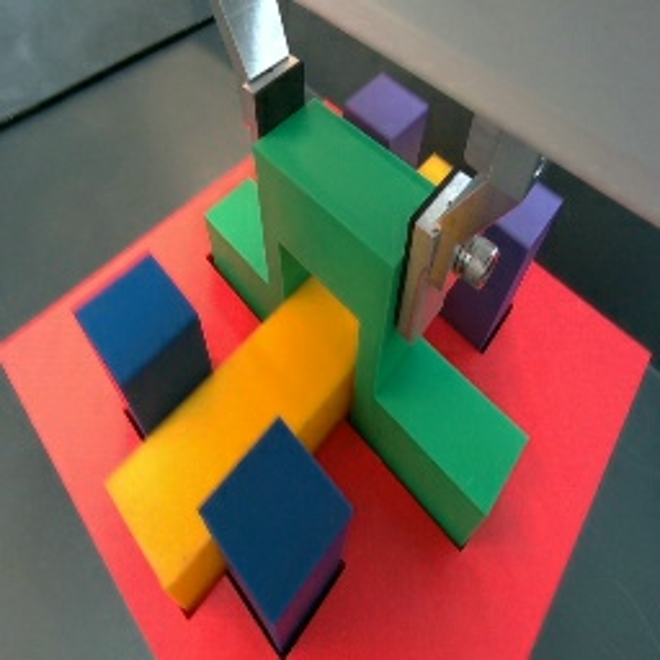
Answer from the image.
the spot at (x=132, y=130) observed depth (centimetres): 35
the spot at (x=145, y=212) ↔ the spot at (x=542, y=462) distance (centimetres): 29
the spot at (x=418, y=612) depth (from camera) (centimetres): 15
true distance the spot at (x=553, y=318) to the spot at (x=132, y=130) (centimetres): 34
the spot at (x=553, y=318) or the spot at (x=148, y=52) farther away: spot at (x=148, y=52)
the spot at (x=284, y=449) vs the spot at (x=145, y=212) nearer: spot at (x=284, y=449)
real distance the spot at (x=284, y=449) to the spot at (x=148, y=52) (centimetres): 41
